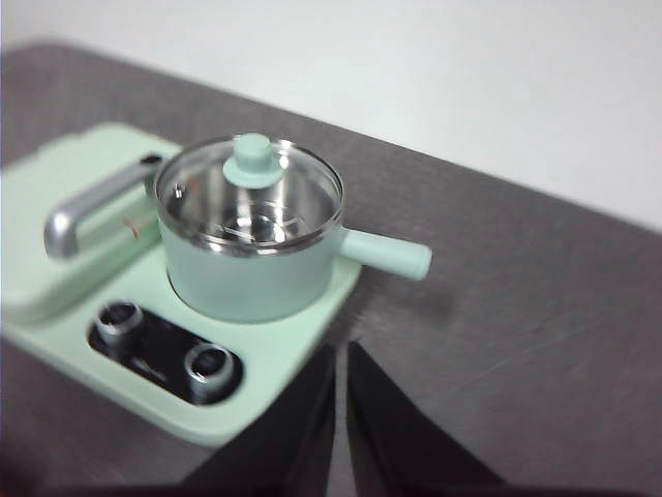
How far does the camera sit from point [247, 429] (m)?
0.081 m.
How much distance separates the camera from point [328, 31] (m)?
0.728 m.
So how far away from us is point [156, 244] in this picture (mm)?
452 mm.
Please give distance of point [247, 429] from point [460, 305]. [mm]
470 mm.
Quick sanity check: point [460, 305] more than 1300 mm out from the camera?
No.
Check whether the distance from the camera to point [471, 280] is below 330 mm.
No.
